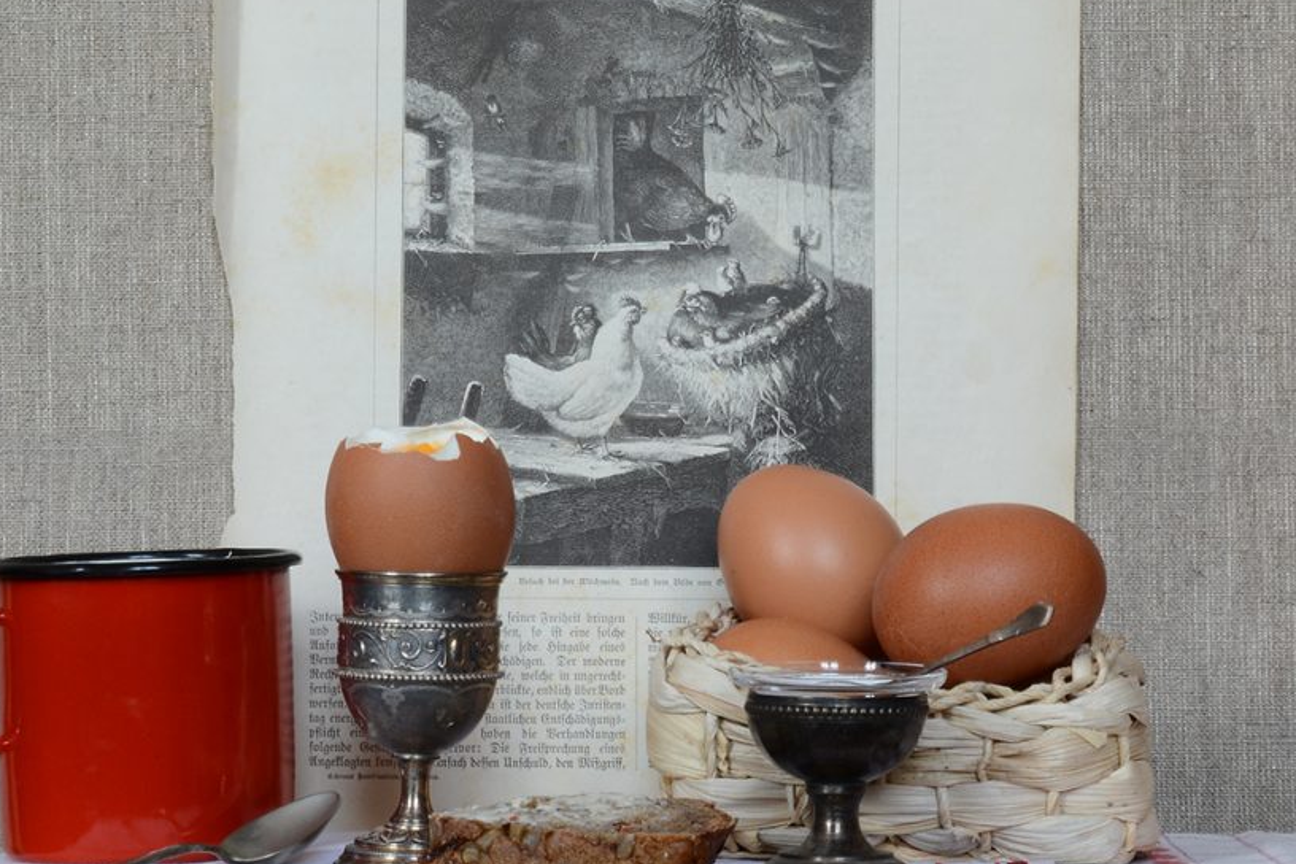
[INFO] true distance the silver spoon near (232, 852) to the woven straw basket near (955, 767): 17.6 centimeters.
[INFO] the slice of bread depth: 59.3 centimeters.
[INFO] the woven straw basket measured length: 12.3 centimeters.
